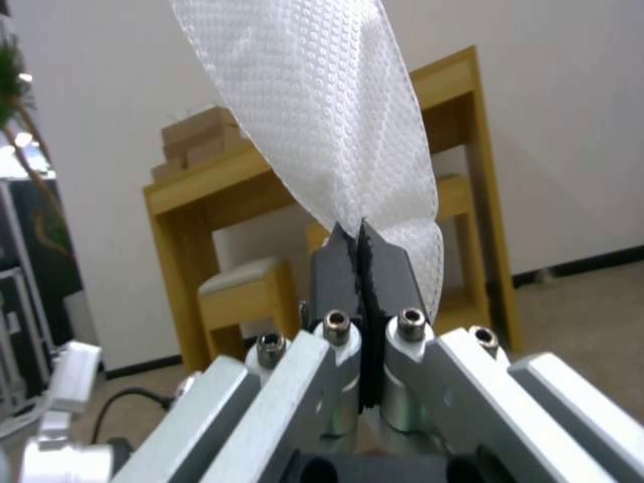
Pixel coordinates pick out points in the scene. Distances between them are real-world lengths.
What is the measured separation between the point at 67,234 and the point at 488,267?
264.6cm

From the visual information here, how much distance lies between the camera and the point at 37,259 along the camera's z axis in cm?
238.0

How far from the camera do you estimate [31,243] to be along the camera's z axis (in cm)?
238.9

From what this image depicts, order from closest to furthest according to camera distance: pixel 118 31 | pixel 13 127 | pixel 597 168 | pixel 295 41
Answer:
pixel 295 41
pixel 597 168
pixel 118 31
pixel 13 127

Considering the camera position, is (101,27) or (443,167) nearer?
(443,167)

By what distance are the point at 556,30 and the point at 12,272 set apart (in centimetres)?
327.5

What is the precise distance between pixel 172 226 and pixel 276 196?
1.605 ft

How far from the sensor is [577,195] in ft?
4.789

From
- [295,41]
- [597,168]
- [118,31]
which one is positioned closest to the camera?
[295,41]

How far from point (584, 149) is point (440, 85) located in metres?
0.860

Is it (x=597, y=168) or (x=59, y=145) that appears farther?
(x=59, y=145)

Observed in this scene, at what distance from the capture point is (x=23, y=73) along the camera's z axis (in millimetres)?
2045

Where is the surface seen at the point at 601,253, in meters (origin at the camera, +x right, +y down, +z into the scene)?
(1.242, 0.039, 1.459)

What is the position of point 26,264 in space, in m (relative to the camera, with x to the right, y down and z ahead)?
(-2.179, 0.123, 2.378)

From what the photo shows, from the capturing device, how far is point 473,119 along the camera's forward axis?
1.117 m

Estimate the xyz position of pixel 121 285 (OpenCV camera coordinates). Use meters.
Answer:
(-1.273, 0.204, 2.049)

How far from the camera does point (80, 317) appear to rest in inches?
89.84

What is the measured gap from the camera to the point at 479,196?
3.927ft

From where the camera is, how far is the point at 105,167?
197.1cm

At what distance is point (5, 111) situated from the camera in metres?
2.171

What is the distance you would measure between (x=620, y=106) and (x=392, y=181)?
1.791 metres

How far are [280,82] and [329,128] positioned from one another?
2.5cm

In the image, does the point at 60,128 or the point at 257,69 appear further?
the point at 60,128
